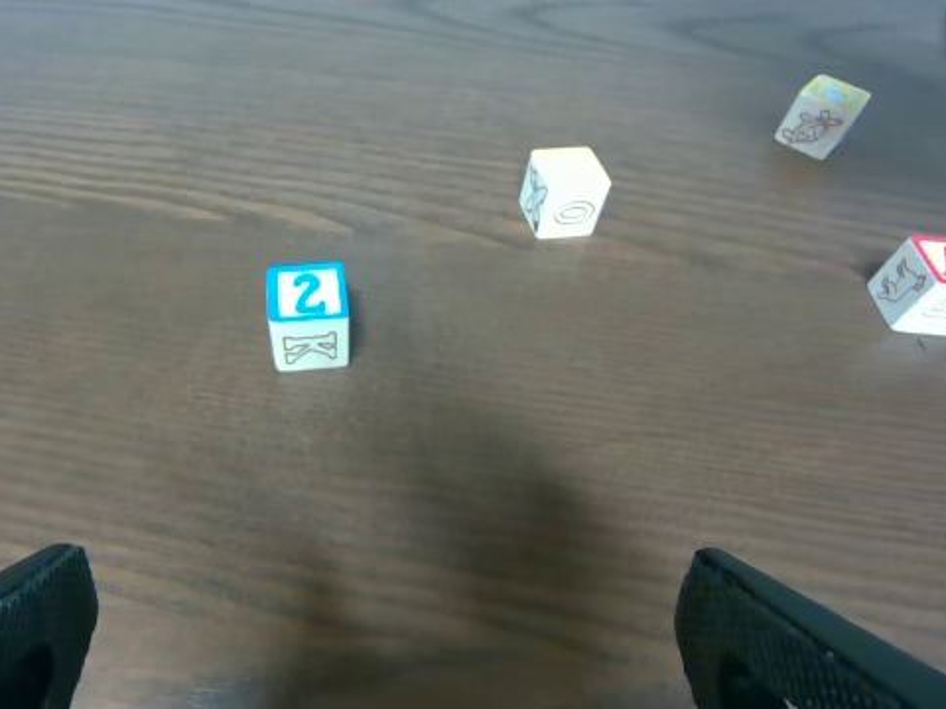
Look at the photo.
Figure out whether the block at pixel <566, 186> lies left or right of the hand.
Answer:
right
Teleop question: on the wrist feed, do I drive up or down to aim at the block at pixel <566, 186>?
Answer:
up
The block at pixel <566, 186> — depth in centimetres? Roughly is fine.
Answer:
29 cm
